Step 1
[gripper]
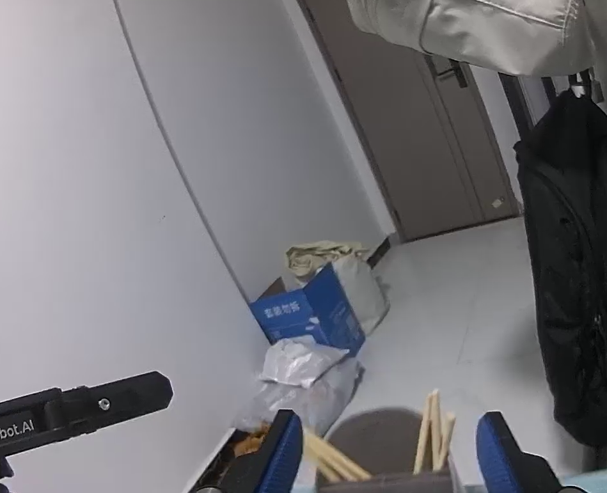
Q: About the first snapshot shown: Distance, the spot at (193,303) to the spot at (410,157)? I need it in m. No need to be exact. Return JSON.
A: {"estimate_m": 1.7}
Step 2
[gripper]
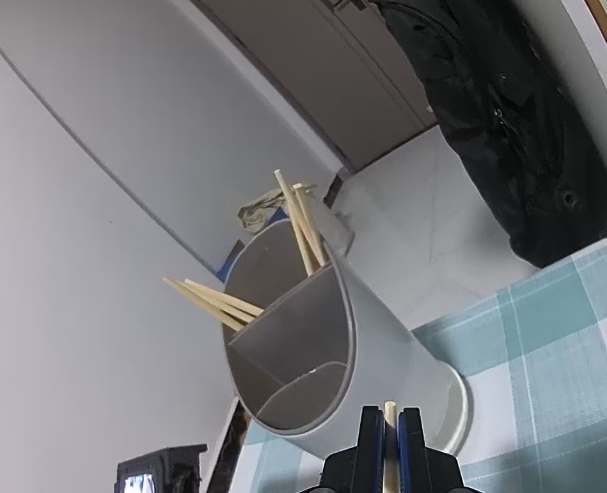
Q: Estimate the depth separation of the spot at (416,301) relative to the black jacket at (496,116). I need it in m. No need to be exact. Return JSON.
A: {"estimate_m": 0.8}
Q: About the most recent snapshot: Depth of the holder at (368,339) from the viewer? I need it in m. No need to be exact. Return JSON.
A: {"estimate_m": 0.2}
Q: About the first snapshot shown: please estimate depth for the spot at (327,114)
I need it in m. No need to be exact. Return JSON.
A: {"estimate_m": 2.5}
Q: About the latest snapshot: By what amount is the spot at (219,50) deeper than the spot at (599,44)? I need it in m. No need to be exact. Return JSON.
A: {"estimate_m": 2.2}
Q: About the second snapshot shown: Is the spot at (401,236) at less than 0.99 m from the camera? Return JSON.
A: {"estimate": false}
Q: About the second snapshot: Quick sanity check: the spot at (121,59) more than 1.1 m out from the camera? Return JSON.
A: {"estimate": true}
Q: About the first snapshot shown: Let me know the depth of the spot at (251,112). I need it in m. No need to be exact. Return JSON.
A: {"estimate_m": 1.9}
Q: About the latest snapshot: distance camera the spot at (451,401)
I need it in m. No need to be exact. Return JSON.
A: {"estimate_m": 0.2}
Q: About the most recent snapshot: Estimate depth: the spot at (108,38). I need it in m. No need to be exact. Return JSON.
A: {"estimate_m": 1.7}
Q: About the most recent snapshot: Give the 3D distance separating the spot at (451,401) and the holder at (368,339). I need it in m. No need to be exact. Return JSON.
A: {"estimate_m": 0.1}
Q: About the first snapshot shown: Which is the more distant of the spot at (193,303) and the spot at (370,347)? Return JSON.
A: {"estimate": "spot at (370,347)"}
